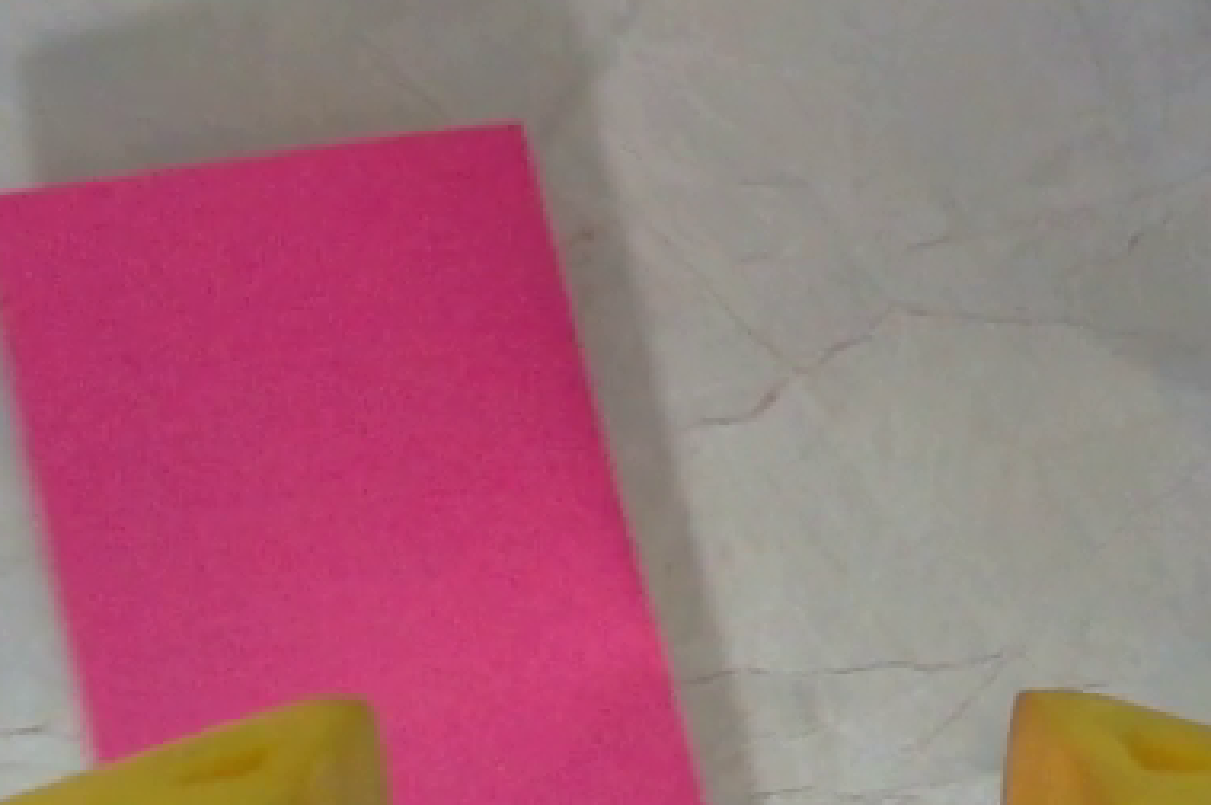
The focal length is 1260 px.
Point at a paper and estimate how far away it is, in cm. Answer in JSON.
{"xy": [321, 445], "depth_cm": 21.8}
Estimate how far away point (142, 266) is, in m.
0.209
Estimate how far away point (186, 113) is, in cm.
22.1
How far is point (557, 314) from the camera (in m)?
0.248
